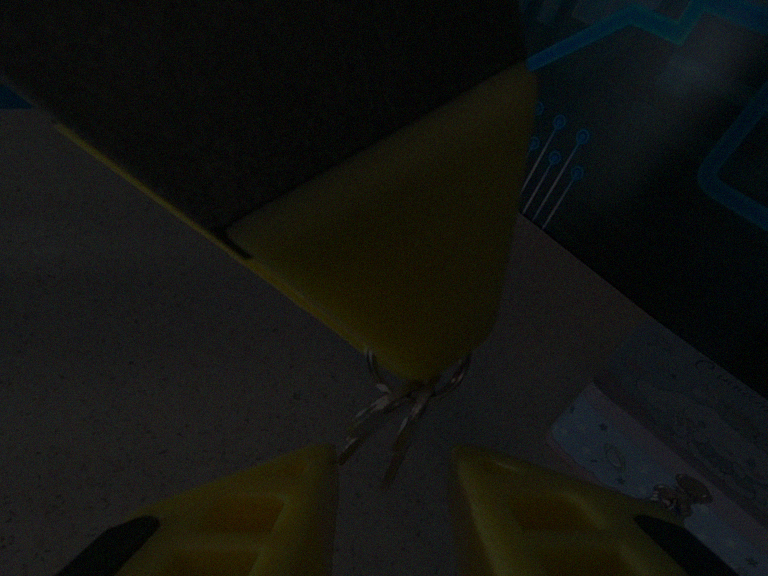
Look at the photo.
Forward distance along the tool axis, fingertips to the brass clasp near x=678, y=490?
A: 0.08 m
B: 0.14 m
B
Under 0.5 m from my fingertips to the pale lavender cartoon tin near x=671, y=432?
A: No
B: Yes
B
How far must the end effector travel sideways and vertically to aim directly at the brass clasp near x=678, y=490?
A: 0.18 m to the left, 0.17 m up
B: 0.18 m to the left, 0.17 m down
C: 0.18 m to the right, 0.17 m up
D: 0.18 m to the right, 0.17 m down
D
